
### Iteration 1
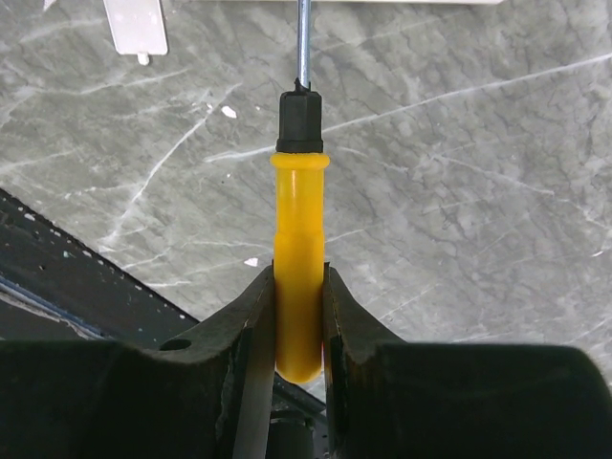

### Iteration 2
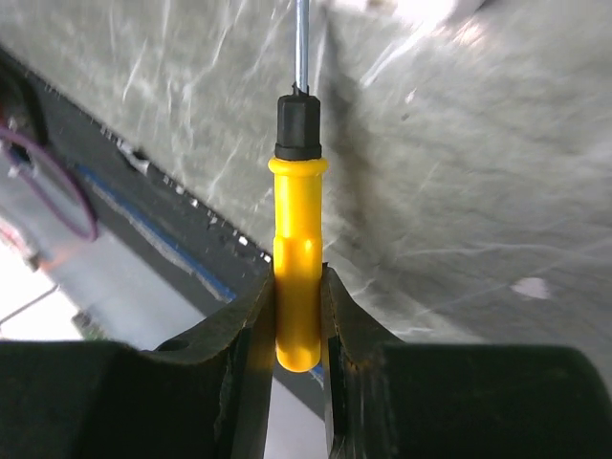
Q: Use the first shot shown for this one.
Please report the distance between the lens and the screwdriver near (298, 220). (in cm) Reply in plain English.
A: The screwdriver near (298, 220) appears at a camera distance of 12.0 cm.
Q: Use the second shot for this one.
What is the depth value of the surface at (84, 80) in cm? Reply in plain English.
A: The surface at (84, 80) is at a depth of 22.3 cm.

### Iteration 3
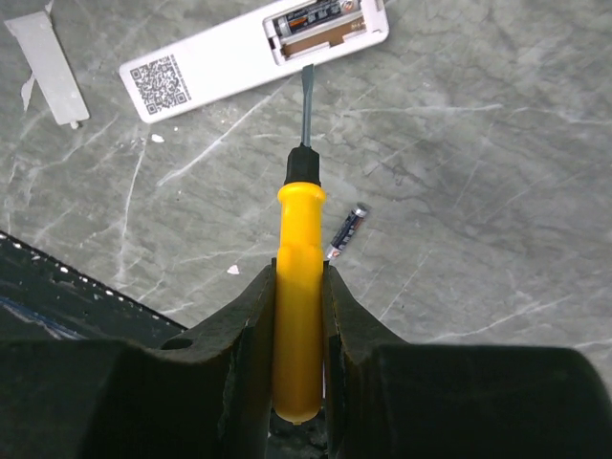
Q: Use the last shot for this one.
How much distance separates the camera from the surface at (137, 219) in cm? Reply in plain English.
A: The surface at (137, 219) appears at a camera distance of 27.2 cm.
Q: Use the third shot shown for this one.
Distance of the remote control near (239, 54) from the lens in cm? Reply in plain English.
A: Seen from the camera, the remote control near (239, 54) lies at a depth of 20.1 cm.

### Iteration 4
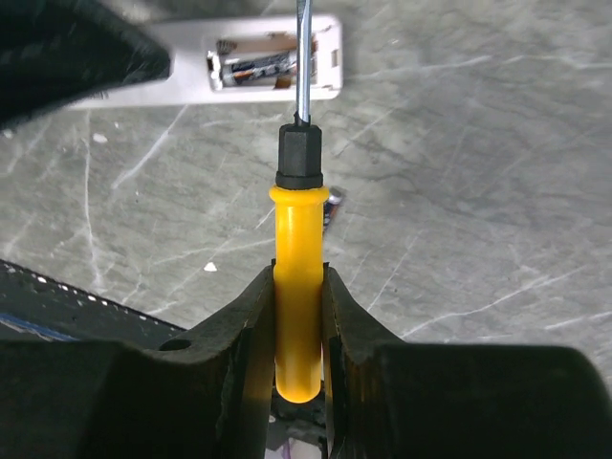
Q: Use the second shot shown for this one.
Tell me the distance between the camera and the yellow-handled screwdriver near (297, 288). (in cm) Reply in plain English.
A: The estimated depth of the yellow-handled screwdriver near (297, 288) from the camera is 12.2 cm.
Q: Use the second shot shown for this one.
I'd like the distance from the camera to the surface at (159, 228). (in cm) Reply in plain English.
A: The surface at (159, 228) is at a depth of 26.5 cm.
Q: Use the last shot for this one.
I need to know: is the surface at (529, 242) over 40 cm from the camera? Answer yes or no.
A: No.
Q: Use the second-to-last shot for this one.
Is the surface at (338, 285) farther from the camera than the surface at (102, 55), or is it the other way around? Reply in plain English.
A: Of the surface at (338, 285) and the surface at (102, 55), the one sitting further away is the surface at (102, 55).
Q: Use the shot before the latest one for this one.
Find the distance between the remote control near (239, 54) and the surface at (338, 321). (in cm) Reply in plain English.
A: The distance separating the remote control near (239, 54) and the surface at (338, 321) is roughly 16.7 cm.
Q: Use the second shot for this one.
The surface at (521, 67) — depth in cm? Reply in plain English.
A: Looking through the camera, the surface at (521, 67) is about 8.7 cm away.
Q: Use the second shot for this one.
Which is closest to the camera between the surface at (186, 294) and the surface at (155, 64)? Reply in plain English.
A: Of the surface at (186, 294) and the surface at (155, 64), the lower depth value goes to the surface at (155, 64).
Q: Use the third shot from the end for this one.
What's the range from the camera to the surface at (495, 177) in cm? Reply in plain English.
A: The surface at (495, 177) lies at roughly 10.4 cm from the camera.
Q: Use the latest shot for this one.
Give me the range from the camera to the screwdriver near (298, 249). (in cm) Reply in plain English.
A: The estimated depth of the screwdriver near (298, 249) from the camera is 11.7 cm.
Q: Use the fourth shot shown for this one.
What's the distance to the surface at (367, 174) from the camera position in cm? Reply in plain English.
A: The surface at (367, 174) has a depth from the camera of 21.7 cm.
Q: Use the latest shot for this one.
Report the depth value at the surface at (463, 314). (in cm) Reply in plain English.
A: As far as I can tell, the surface at (463, 314) is 26.8 cm from the camera.
